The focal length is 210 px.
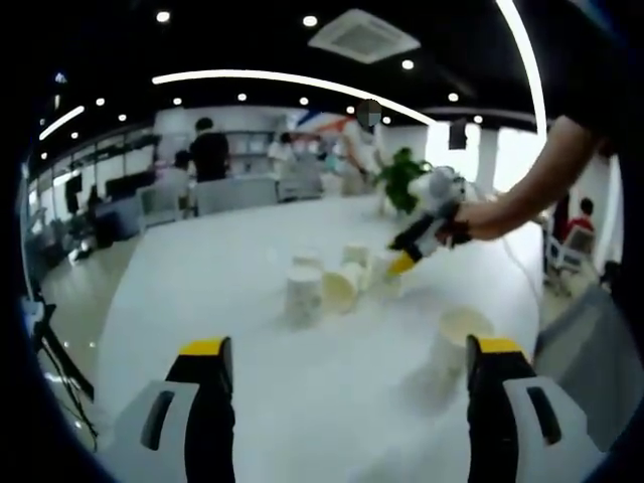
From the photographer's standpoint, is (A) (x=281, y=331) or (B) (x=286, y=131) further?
(B) (x=286, y=131)

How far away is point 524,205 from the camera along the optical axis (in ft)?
0.775

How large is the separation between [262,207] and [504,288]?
1081mm

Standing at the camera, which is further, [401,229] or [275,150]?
[275,150]

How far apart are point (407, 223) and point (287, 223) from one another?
1.588 ft

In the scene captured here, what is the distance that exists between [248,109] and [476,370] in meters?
5.348

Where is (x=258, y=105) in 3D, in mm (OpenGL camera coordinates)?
(-1964, 3254, -3826)

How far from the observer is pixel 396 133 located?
517.8 cm

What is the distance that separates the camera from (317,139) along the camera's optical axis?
4.856 metres

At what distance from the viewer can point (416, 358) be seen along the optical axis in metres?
0.251

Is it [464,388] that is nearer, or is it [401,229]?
[464,388]

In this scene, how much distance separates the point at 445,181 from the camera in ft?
0.992

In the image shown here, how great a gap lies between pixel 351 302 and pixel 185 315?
0.293m

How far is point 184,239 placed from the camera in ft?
1.955

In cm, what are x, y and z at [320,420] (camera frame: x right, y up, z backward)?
(-2.4, -17.9, -16.8)

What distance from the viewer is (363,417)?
173 mm

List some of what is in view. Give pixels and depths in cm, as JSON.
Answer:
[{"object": "green plant", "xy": [403, 176], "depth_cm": 76.8}, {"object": "white table", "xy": [221, 292], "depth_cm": 36.2}]

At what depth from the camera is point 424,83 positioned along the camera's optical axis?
9.581ft
